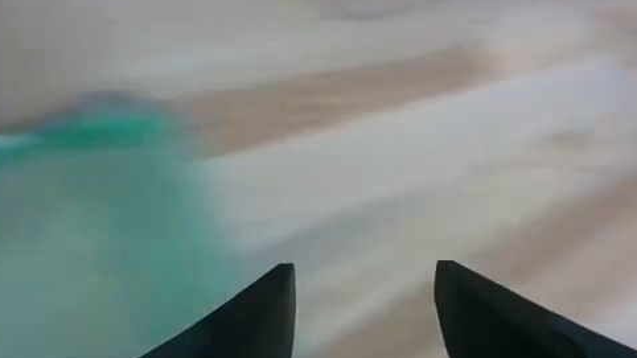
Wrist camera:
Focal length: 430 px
What is the distance between the camera and the spot at pixel 403,320? Give it in metres. Round it.
Answer:
0.22
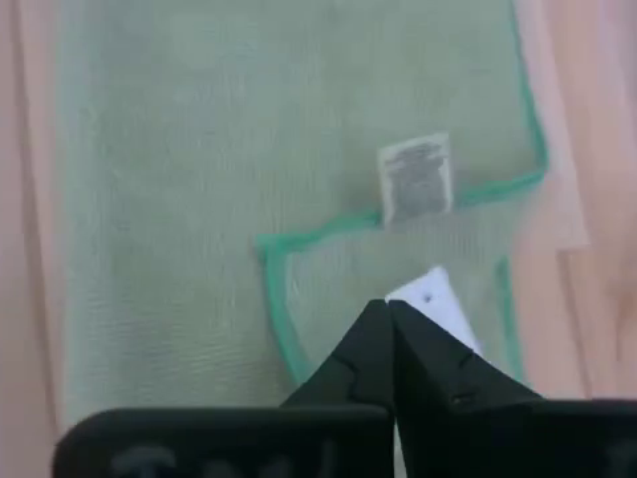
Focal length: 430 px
What is the distance between the camera and the spot at pixel 40,282? Give it in metres. Round it.
Answer:
0.14
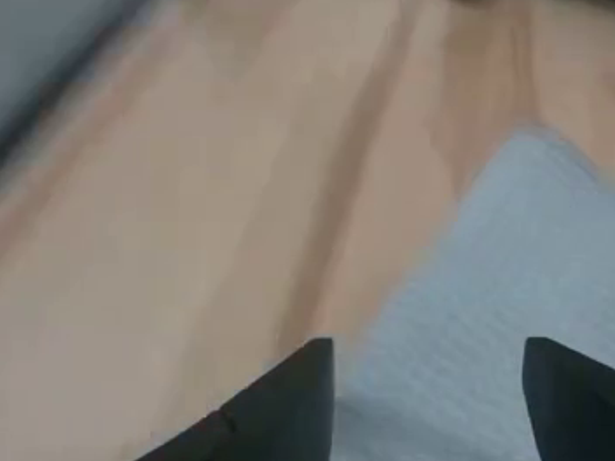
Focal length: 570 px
What is the distance between the camera and the spot at pixel 407,133? Give it in metres. Round it.
Answer:
0.29
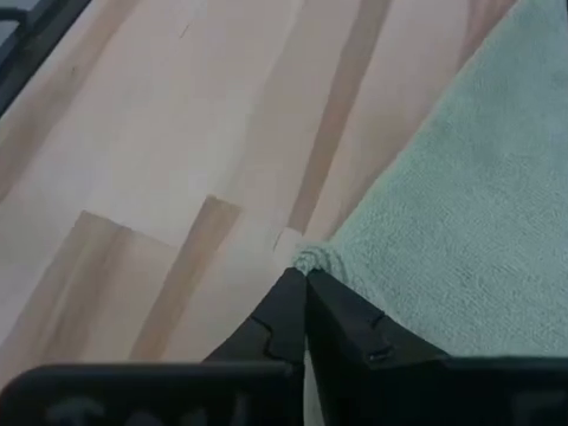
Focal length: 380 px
What is the distance between the camera and the spot at pixel 366,42? Give it in metres. Round it.
Answer:
0.20
